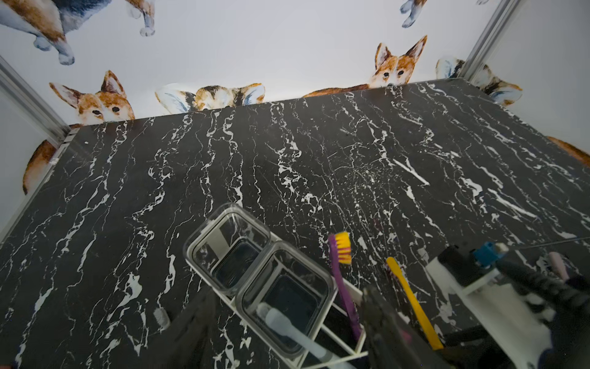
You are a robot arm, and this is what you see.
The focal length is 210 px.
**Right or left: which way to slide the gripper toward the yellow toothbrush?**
right

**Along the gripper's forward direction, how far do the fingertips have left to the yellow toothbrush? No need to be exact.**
7 cm

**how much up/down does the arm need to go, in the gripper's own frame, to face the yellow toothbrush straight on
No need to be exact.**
18 cm down

